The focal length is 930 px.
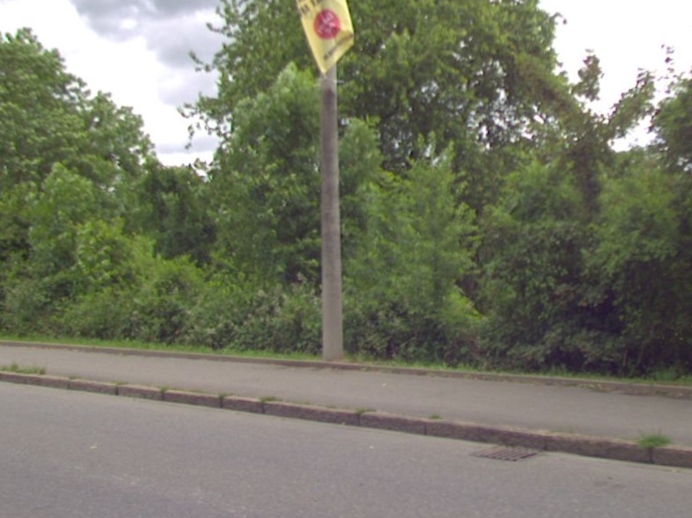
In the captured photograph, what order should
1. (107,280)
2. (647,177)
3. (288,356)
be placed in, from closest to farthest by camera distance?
(647,177) → (288,356) → (107,280)

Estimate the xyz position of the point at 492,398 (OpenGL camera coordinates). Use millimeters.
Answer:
(1591, -1471, -9997)

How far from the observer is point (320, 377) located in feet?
40.8

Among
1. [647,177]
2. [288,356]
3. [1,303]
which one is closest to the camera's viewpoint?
[647,177]

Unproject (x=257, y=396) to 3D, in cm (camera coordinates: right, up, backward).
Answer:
(-102, -158, -1099)

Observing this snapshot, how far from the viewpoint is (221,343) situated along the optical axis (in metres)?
16.9

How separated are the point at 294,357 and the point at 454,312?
2652 millimetres

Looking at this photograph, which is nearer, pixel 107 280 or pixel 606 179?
pixel 606 179

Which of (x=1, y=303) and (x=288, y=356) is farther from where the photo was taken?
(x=1, y=303)

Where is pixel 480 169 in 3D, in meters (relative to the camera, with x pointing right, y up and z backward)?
(4.06, 2.59, -27.67)

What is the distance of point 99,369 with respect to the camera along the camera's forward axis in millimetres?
14937

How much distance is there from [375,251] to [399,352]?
2377 millimetres

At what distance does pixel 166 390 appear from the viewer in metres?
11.9

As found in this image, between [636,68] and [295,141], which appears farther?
[295,141]

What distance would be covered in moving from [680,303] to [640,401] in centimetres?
341

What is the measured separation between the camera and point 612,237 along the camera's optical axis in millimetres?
10956

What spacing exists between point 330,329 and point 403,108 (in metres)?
13.6

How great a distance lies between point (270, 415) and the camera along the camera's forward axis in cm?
1037

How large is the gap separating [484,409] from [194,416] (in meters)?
3.33

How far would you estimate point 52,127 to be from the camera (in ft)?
153

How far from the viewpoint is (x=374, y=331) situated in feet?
49.3

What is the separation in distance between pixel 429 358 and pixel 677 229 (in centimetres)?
492

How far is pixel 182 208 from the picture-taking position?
33457mm
